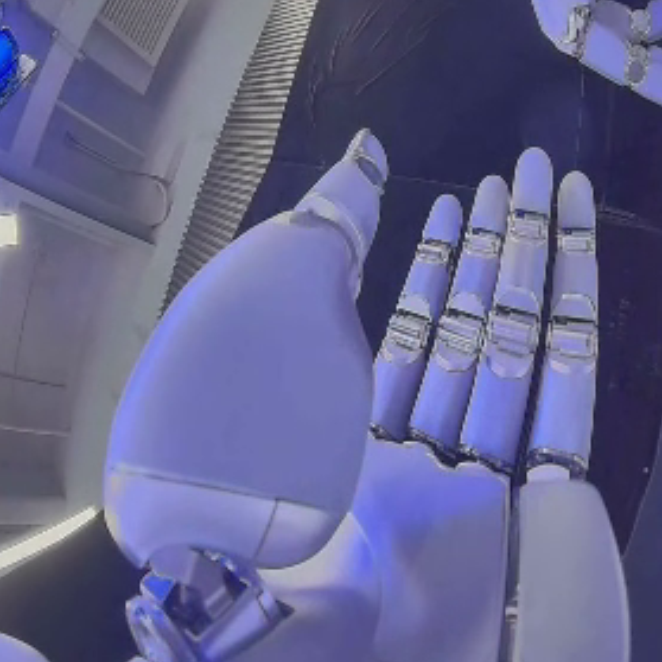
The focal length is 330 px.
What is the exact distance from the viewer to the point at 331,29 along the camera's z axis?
40.22 inches

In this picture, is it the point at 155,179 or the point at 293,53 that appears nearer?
the point at 293,53

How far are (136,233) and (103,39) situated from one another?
2.935 feet

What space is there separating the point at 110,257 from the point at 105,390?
59.6cm

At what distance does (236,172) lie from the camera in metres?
1.245

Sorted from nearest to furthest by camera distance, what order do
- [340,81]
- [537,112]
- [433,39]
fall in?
[537,112] → [433,39] → [340,81]

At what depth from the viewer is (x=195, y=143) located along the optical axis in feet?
4.672

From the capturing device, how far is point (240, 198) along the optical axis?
1.192 metres

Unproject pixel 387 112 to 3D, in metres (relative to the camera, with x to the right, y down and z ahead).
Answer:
(0.170, -0.513, 0.843)

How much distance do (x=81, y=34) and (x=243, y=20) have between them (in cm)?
88.3

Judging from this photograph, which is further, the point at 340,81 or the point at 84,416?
the point at 84,416

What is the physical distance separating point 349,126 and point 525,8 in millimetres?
616

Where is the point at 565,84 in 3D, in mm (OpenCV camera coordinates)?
(570, -444, 540)

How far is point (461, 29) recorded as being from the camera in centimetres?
71.2

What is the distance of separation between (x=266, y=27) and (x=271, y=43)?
16.7cm

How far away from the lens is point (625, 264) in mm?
467

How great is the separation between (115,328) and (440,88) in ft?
5.904

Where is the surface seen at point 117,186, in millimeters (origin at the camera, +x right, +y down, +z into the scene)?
(-1268, -626, 1560)

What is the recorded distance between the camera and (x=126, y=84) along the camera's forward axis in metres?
1.364

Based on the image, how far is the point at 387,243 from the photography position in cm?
81.2

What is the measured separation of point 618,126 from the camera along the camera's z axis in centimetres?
46.8

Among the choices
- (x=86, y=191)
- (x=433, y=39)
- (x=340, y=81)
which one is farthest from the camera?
(x=86, y=191)
